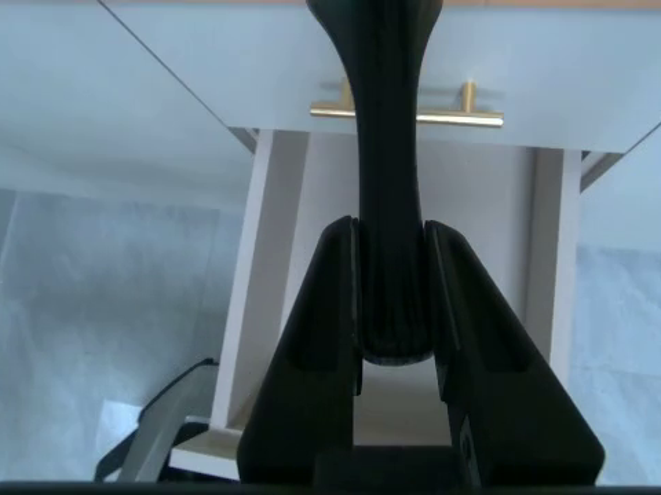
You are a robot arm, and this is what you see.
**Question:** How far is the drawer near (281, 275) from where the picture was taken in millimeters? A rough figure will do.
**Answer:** 627 mm

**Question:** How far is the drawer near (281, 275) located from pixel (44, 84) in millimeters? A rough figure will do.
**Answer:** 336 mm

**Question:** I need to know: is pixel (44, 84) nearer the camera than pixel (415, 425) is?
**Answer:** Yes

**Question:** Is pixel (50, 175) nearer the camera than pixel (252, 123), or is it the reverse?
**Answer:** Pixel (252, 123)

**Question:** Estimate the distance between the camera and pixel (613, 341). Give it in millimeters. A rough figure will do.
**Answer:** 926 mm

